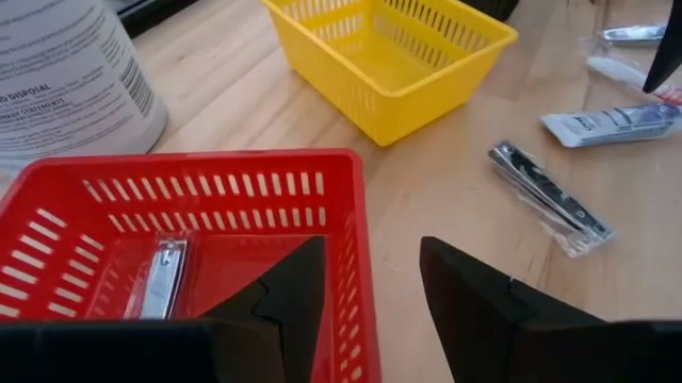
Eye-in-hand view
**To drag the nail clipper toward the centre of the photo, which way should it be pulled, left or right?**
right

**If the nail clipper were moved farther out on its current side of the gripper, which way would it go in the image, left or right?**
left

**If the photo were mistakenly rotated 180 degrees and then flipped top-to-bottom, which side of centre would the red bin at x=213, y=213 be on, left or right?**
right

